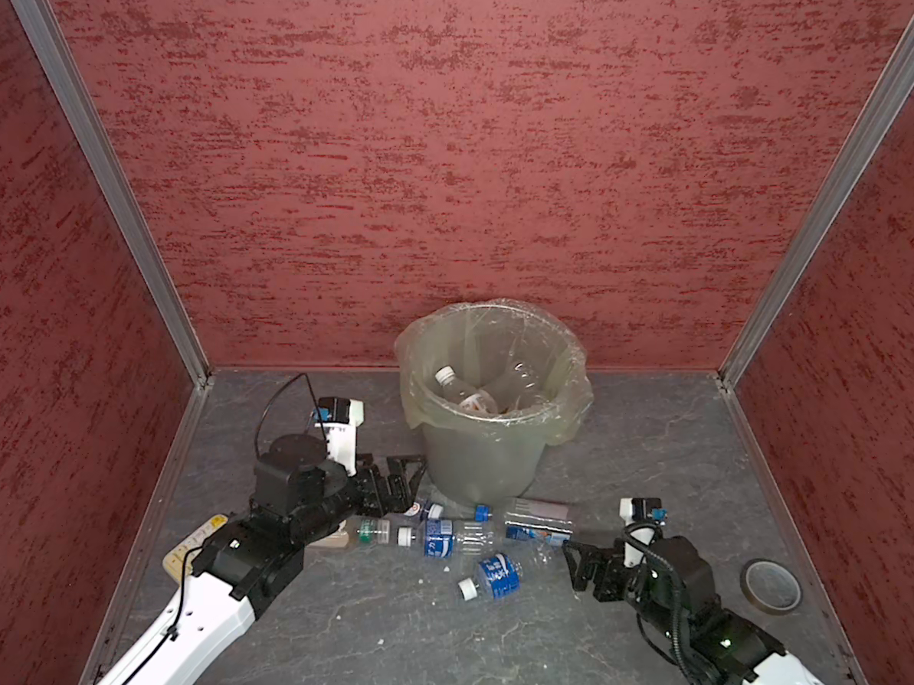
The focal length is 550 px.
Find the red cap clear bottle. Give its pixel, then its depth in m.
(519, 385), 0.965 m
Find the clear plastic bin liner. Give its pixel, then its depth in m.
(489, 359), 1.014 m
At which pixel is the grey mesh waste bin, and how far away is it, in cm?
(489, 387), 103.0 cm
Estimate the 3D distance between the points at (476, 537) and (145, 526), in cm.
63.7
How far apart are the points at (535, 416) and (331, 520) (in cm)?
32.8
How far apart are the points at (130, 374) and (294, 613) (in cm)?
53.3
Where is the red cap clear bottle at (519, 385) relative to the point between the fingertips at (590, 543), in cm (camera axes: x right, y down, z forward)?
-8.9, -24.7, 13.0
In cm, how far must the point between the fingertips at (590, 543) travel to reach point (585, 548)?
10.2
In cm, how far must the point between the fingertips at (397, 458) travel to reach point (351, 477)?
10.8
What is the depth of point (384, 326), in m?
1.180
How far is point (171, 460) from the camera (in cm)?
115.5
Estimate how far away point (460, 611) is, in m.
0.901
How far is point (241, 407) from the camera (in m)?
1.176
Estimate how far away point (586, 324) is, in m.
1.166
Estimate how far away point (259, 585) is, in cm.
51.7
